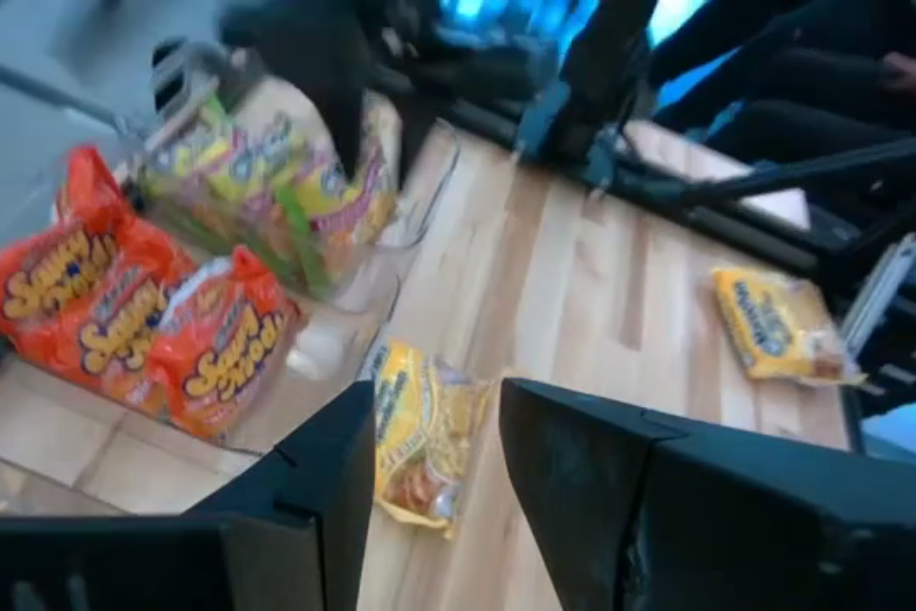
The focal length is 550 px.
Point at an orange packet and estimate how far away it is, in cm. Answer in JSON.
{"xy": [94, 347], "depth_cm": 35.0}
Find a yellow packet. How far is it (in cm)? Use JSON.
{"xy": [433, 399], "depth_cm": 42.5}
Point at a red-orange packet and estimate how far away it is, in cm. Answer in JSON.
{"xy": [229, 319], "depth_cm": 35.2}
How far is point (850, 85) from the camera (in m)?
1.227
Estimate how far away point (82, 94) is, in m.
1.633
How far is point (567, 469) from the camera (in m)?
0.077
